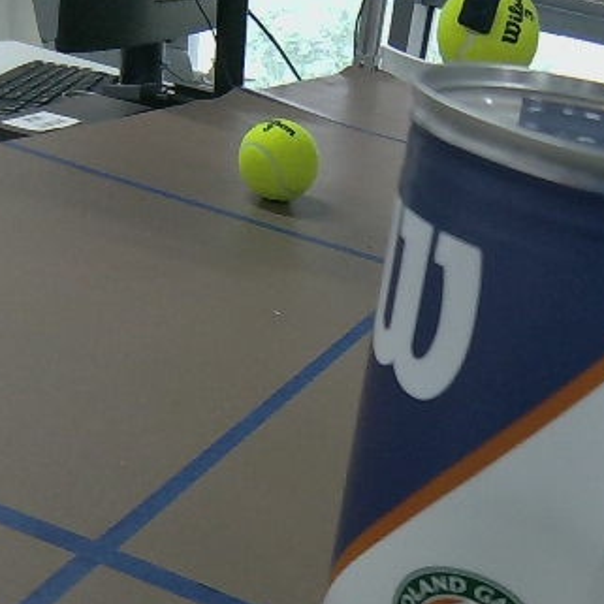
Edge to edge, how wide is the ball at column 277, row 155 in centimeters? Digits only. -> 6.5
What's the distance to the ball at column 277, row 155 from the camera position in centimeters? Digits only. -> 71.8
